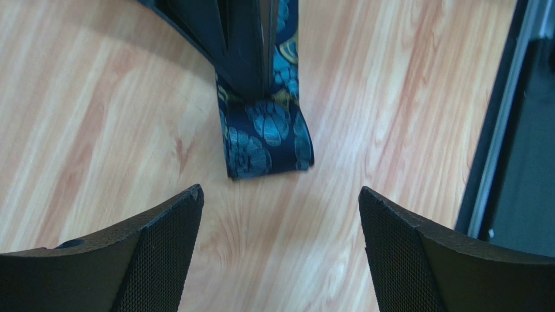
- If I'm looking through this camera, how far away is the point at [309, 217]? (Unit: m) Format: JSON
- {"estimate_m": 0.199}
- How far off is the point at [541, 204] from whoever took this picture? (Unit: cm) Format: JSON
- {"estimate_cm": 21.0}
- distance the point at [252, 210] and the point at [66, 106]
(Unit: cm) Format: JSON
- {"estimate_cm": 14.4}
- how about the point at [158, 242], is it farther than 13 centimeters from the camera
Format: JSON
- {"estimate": false}
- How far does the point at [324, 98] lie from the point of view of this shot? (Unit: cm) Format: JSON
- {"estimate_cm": 20.6}
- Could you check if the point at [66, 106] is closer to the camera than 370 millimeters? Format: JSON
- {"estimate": true}
